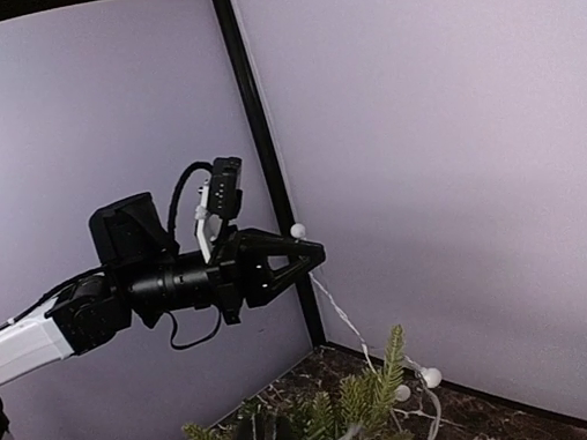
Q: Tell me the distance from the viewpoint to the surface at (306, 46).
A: That's 28.3 inches.
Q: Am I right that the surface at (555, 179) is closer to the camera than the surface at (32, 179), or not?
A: Yes
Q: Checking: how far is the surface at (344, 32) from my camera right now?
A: 25.5 inches from the camera.
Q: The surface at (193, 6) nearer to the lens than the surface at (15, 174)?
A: No
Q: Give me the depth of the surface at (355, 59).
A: Around 25.8 inches.
